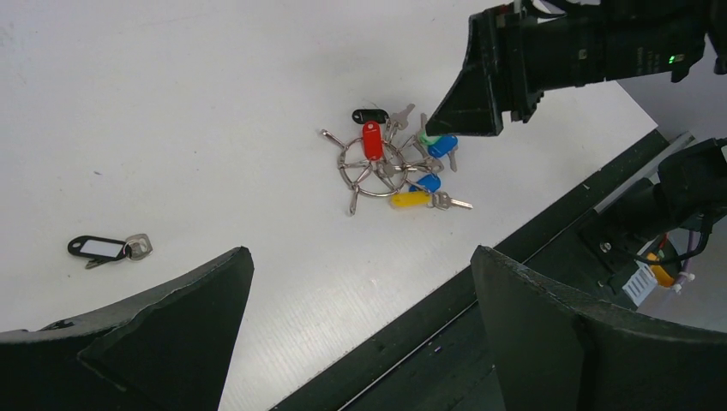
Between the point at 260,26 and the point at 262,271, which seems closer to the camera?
the point at 262,271

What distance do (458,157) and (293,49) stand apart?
0.263 m

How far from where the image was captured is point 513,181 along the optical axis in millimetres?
504

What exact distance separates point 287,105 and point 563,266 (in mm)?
400

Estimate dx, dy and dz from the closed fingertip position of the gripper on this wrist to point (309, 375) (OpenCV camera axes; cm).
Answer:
(-5.2, 13.1, 18.4)

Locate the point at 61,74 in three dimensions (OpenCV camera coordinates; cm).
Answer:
(-32.6, -14.4, 39.0)

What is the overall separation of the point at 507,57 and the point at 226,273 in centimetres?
28.4

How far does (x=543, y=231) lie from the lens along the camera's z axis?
1.594ft

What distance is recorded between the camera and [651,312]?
0.477 meters

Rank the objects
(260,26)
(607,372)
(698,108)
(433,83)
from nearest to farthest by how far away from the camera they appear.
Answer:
(607,372)
(260,26)
(433,83)
(698,108)

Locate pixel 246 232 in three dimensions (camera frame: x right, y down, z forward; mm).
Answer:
(-122, 23, 373)

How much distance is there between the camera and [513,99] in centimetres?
32.0

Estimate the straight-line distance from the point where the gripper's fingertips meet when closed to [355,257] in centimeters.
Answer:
24.7

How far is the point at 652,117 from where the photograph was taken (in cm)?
69.4

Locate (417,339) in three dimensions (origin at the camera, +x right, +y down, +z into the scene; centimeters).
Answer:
(5.0, 13.2, 37.9)

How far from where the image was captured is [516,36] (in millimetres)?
292

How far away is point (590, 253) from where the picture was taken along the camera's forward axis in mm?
488

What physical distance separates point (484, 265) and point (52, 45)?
0.510m

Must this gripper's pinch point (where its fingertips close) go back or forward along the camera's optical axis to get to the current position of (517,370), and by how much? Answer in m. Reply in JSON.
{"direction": "back", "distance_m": 0.043}

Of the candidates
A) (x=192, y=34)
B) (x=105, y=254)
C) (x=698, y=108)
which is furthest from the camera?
(x=698, y=108)

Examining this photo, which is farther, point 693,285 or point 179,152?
point 693,285

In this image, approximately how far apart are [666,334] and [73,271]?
1.303 feet

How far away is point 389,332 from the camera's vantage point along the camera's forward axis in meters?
0.373

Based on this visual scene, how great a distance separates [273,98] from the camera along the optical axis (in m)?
0.452

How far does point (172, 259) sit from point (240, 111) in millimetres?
186

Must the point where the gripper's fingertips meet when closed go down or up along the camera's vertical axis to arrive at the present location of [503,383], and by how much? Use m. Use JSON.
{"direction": "down", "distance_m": 0.036}
